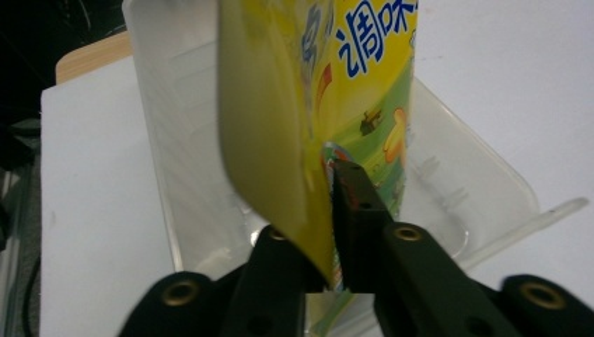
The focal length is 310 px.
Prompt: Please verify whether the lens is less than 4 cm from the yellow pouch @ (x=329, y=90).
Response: No.

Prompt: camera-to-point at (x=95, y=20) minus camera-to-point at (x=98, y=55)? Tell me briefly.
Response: Looks like 106.4 cm.

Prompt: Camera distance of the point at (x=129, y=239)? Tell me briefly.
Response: About 20.4 cm from the camera.

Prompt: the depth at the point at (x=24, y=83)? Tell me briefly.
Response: 105.4 cm from the camera.

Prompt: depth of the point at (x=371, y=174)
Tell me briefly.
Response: 12.1 cm, roughly.

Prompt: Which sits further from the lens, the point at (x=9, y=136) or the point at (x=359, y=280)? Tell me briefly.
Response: That would be the point at (x=9, y=136).

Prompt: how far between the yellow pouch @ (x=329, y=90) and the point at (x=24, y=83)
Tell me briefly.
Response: That's roughly 139.4 cm.

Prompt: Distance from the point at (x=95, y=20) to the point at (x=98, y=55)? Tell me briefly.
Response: Straight line: 140.1 cm.

